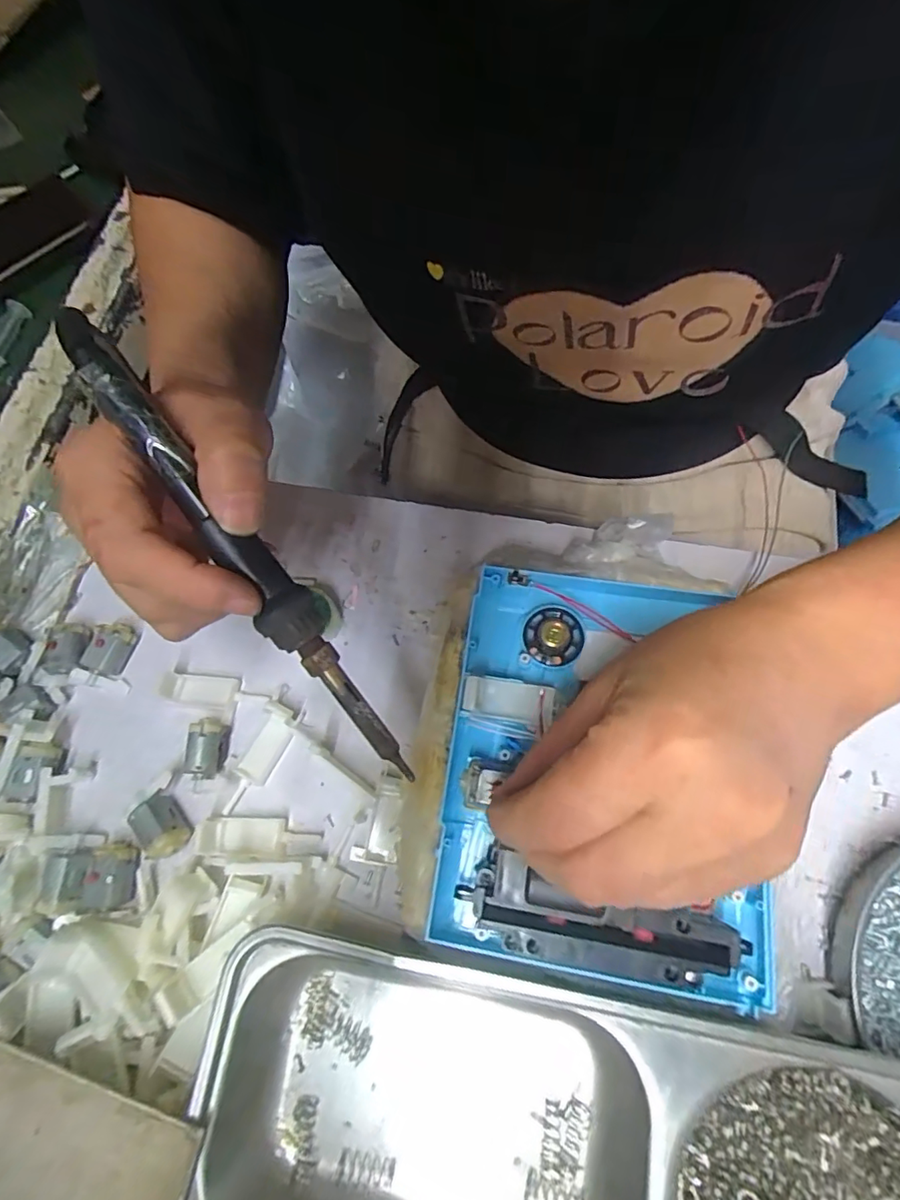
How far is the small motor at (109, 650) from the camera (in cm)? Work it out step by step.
Endpoints: (122, 622), (97, 676)
Real size ≈ 3.4 cm
Size in pixels = √((122 − 97)² + (676 − 622)²) = 60 px
Focal length ≈ 530 px
Depth = focal length × real size ÷ size in pixels = 530 × 3.4 ÷ 60 = 30.0 cm
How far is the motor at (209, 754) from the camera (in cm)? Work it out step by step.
Endpoints: (212, 717), (200, 782)
Real size ≈ 3.4 cm
Size in pixels = √((212 − 200)² + (782 − 717)²) = 66 px
Depth = focal length × real size ÷ size in pixels = 530 × 3.4 ÷ 66 = 27.3 cm
